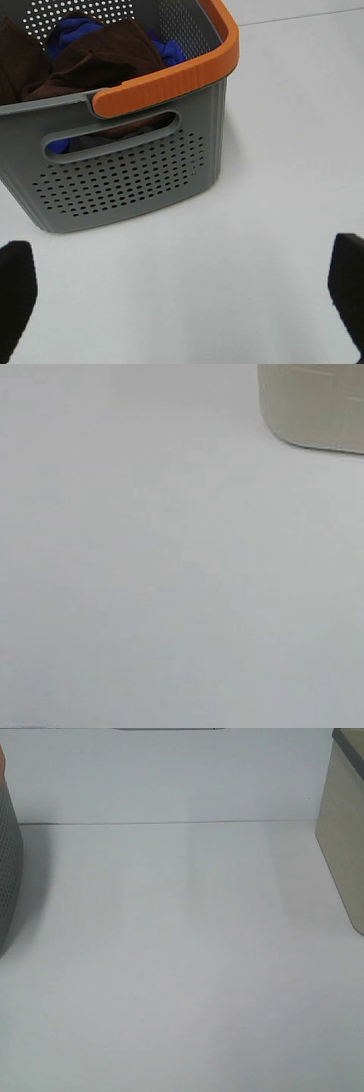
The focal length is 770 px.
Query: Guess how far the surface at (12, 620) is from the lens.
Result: 0.415 m
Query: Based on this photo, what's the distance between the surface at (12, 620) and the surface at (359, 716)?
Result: 0.184 m
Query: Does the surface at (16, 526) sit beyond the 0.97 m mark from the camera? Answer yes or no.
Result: no
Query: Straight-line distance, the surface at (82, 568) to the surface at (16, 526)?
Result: 0.049 m
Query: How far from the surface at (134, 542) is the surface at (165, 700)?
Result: 0.102 m
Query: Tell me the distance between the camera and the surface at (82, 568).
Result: 0.432 m
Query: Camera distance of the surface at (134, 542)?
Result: 0.440 m
